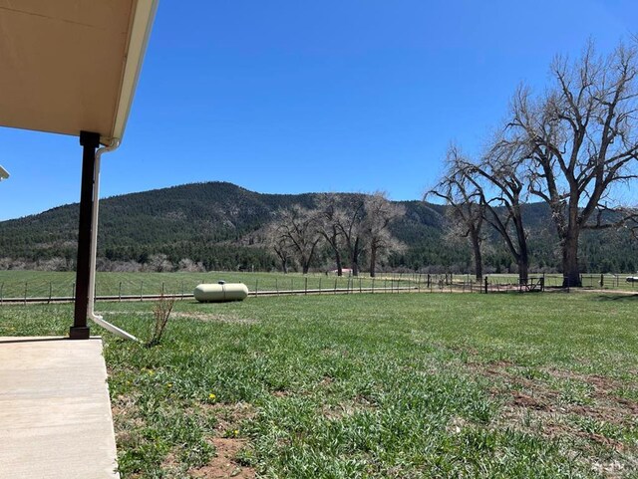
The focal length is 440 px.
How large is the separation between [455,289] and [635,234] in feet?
38.9

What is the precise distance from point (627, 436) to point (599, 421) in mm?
387

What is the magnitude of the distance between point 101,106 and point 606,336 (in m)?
10.8

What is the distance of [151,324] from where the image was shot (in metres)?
8.33

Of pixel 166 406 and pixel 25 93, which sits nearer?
pixel 166 406

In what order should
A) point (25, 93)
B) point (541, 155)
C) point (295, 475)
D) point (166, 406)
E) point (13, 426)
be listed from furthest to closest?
point (541, 155)
point (25, 93)
point (166, 406)
point (13, 426)
point (295, 475)

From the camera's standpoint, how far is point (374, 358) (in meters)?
5.82

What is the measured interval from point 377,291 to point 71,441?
96.1 ft

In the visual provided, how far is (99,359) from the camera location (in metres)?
4.82

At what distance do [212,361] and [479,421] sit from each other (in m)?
2.82

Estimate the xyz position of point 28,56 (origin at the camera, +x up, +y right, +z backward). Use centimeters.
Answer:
(163, -259, -393)

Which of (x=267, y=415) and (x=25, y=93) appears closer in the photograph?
(x=267, y=415)

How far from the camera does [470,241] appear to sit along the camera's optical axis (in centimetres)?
4475

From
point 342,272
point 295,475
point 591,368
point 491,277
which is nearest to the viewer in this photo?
point 295,475

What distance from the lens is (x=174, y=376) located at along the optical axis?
424 cm

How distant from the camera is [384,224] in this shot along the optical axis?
181 ft

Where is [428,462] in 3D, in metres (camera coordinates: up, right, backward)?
(-1.34, 0.65, -2.64)

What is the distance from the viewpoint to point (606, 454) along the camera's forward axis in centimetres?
299

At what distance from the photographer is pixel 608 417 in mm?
3873

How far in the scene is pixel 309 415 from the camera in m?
3.37

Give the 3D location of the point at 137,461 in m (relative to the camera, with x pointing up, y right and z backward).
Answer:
(-1.26, -1.03, -2.50)

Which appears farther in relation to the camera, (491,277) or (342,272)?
(342,272)

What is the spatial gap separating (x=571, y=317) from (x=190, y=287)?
24.0m
